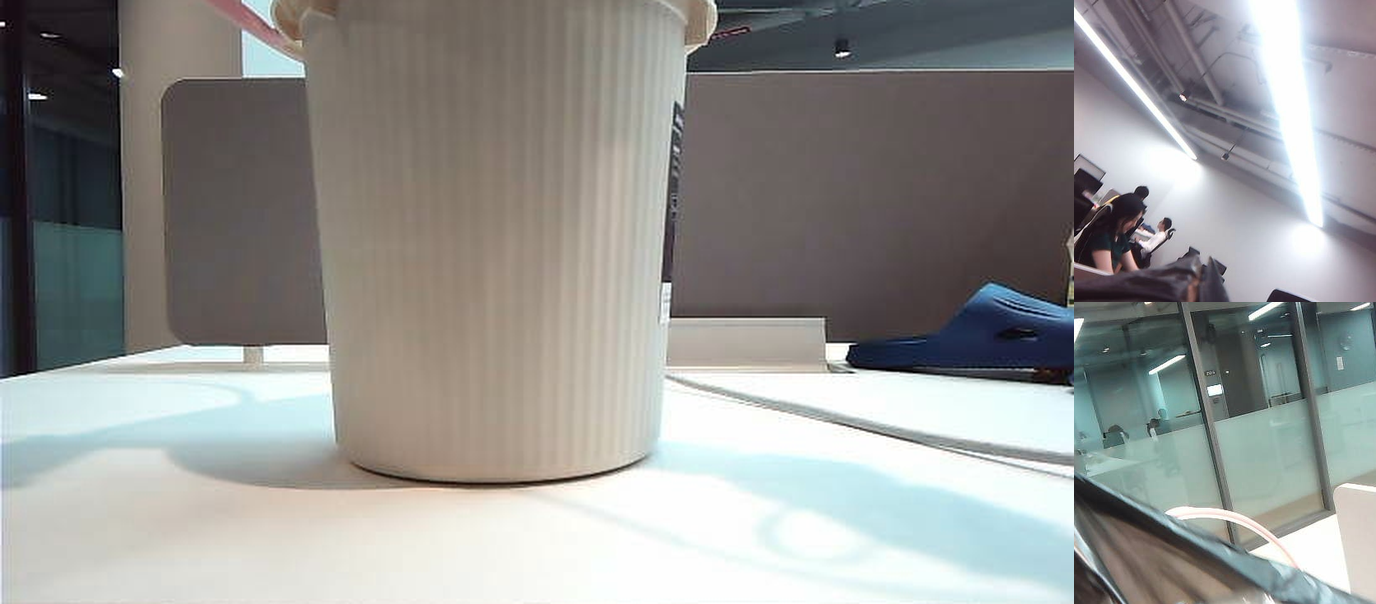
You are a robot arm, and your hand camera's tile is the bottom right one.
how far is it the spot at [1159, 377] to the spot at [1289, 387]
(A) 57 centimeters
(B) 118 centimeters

(B) 118 centimeters

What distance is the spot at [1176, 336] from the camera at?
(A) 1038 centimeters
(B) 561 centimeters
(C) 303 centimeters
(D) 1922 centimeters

(C) 303 centimeters

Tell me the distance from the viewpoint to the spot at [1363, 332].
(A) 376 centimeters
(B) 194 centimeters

(A) 376 centimeters

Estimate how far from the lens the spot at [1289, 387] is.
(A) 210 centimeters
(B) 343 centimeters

(B) 343 centimeters

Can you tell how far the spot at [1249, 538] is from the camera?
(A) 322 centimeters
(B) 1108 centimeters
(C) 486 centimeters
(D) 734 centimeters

(A) 322 centimeters

